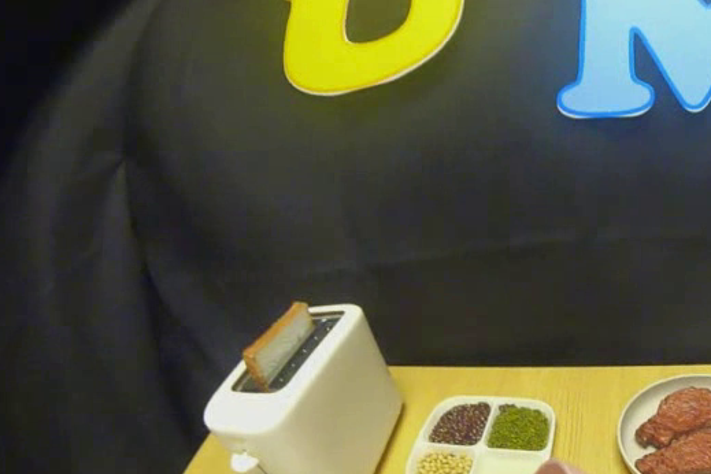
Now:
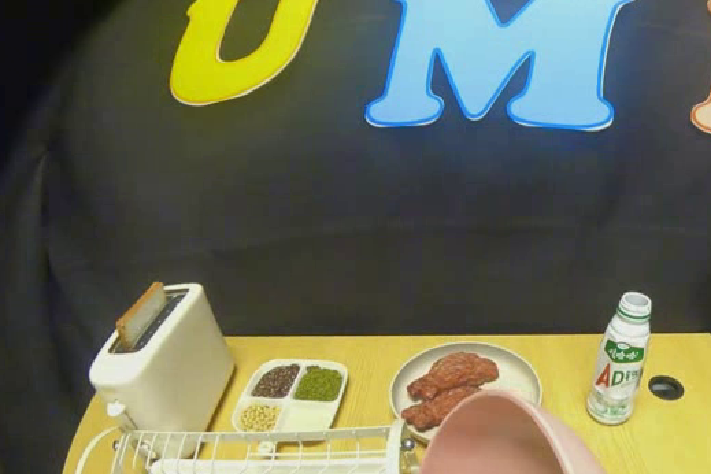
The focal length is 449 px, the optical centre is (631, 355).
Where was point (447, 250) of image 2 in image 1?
[669, 265]
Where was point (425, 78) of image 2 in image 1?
[627, 62]
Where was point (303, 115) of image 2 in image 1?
[471, 105]
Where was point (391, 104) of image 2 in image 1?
[587, 92]
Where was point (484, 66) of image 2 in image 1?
[696, 50]
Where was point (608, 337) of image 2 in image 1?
out of view
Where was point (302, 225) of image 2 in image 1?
[483, 236]
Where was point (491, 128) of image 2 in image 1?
out of view
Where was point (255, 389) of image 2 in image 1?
[434, 434]
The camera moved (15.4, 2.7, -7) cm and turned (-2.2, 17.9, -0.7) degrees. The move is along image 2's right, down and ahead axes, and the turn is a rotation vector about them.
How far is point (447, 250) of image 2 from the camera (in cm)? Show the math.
Same point in image 1: (669, 265)
Lens distortion: too large to triangulate
Depth by eye ~ 62.8 cm
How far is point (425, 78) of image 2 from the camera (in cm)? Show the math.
Same point in image 1: (627, 62)
Lens distortion: too large to triangulate
Depth by eye ~ 44.9 cm
